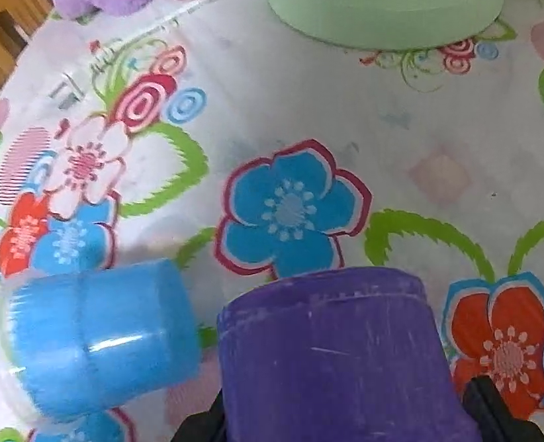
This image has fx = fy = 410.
(1) Any idea how far the purple cup seen at column 347, row 439 is from pixel column 251, row 441?
Solution: 2.0cm
(2) How far apart are pixel column 335, row 102 and pixel column 250, row 358 in real space, point to point?
Solution: 17.7cm
(3) The purple cup seen at column 347, row 439 — depth?
Solution: 6.6cm
(4) Camera distance of pixel column 250, row 358?
Solution: 8.2cm
(5) Is pixel column 142, row 333 more in the foreground than pixel column 251, row 441?
Solution: nope
(6) Camera-to-pixel column 114, row 102 range?
Solution: 27.0cm
